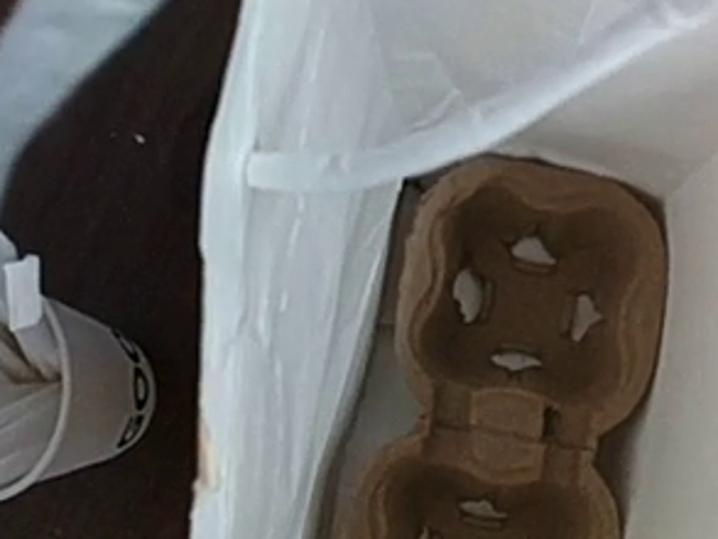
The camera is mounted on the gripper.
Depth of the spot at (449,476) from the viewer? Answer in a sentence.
The picture puts the spot at (449,476) at a depth of 12.8 inches.
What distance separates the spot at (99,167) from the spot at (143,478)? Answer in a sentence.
Taking depth into account, the spot at (99,167) and the spot at (143,478) are 6.2 inches apart.
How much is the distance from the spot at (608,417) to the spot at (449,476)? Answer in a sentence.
The straight-line distance between the spot at (608,417) and the spot at (449,476) is 2.7 inches.
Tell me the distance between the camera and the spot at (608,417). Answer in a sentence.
The z-distance from the camera to the spot at (608,417) is 12.2 inches.
